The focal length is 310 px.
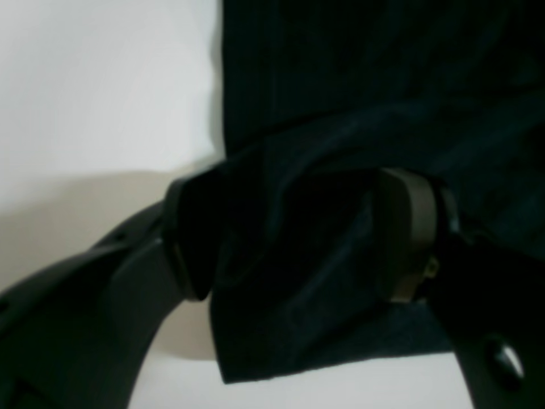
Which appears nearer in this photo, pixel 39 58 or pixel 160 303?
pixel 160 303

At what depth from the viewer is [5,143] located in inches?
5.97

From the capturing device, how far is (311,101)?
0.136 m

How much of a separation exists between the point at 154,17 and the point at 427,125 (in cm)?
12.7

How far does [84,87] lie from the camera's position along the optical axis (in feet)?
0.467

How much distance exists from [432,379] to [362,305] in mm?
62

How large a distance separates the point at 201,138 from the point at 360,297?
0.096 meters

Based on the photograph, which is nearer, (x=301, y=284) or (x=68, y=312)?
(x=68, y=312)

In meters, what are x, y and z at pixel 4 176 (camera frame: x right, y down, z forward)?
(-0.122, -0.013, 0.154)

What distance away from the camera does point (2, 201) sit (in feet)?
0.514

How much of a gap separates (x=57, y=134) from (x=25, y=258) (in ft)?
0.206

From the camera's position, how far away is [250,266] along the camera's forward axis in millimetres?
126

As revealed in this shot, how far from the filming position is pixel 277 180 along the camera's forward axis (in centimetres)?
11.9

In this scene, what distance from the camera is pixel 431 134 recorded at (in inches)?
5.32

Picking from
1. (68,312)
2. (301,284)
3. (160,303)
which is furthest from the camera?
(301,284)

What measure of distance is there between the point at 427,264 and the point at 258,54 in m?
0.106

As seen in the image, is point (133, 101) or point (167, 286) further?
point (133, 101)

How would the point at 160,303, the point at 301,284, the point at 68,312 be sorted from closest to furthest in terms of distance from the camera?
the point at 68,312 < the point at 160,303 < the point at 301,284

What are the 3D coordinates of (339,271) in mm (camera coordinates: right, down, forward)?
(28, 28, 124)

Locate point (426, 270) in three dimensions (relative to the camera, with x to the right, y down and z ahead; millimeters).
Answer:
(40, 17, 77)

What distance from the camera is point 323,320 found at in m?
0.126

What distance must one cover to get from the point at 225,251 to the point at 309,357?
56mm

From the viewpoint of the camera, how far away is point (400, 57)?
133mm
